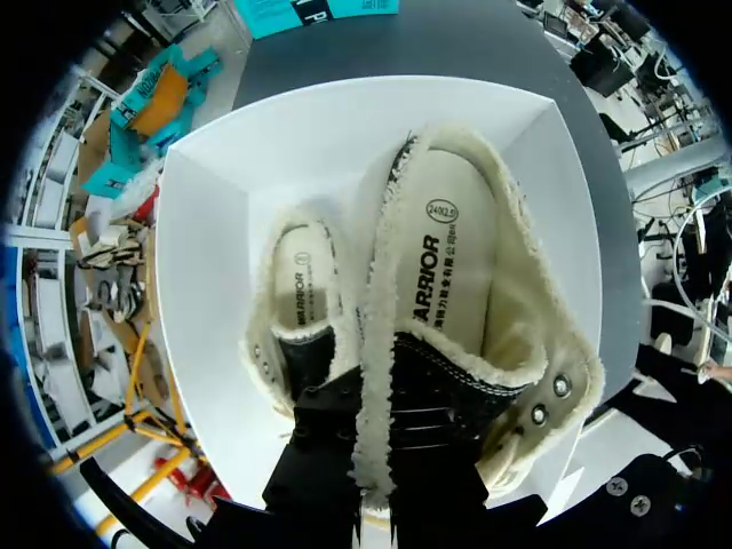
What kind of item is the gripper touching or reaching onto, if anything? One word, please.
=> Shoe
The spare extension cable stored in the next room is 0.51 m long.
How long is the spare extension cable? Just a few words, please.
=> 0.51 m
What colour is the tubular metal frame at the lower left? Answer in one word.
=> Yellow
what depth is the white box at (207, 287) at
(in m) Roughly is fine. Answer in a sentence.
=> Its depth is about 0.17 m.
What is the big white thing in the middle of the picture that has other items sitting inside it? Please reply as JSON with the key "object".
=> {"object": "box"}
